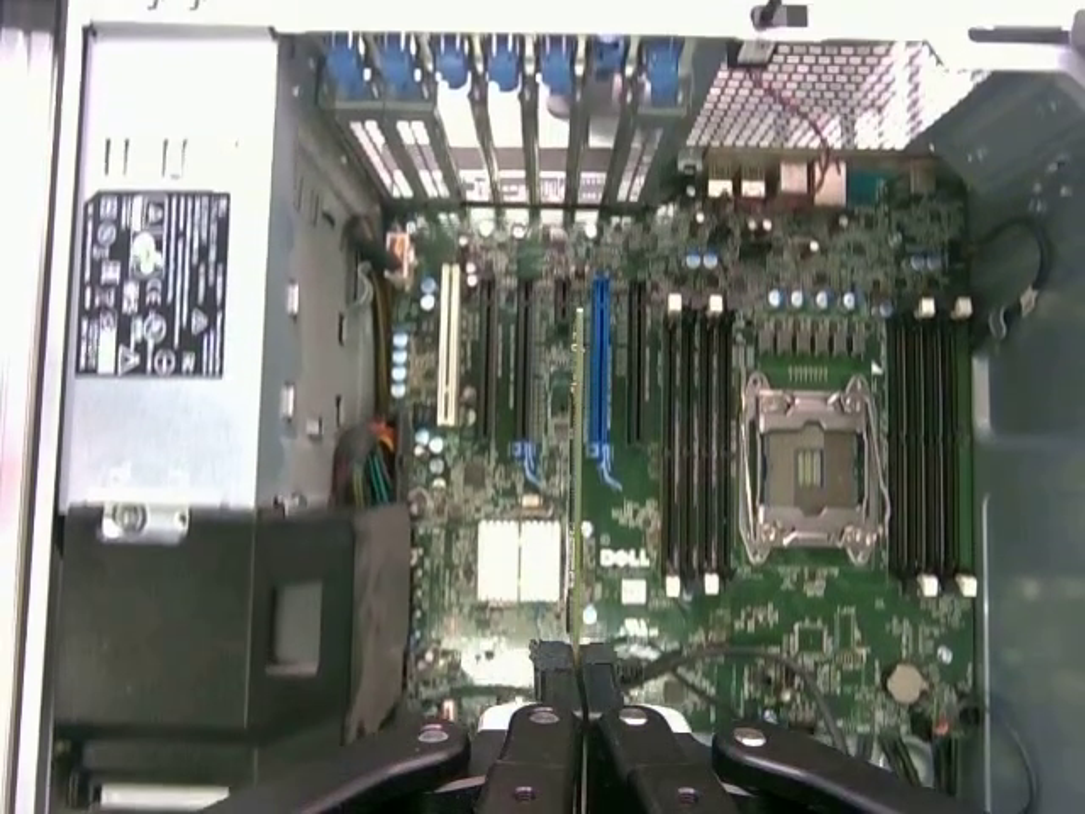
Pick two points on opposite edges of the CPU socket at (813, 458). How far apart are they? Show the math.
Real span: about 8.5 cm
Endpoints: (813, 390), (813, 548)
Span in the image = 548 - 390 = 158 px
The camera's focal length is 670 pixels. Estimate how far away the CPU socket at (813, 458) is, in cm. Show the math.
Depth = focal length * real span / span in the image = 670 * 8.5 / 158 = 36.0 cm
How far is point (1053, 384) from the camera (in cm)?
31.2
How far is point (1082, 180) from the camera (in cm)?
29.2
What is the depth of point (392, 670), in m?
0.309
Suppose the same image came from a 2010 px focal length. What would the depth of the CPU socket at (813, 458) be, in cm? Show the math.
Depth = focal length * real span / span in the image = 2010 * 8.5 / 158 = 108.1 cm
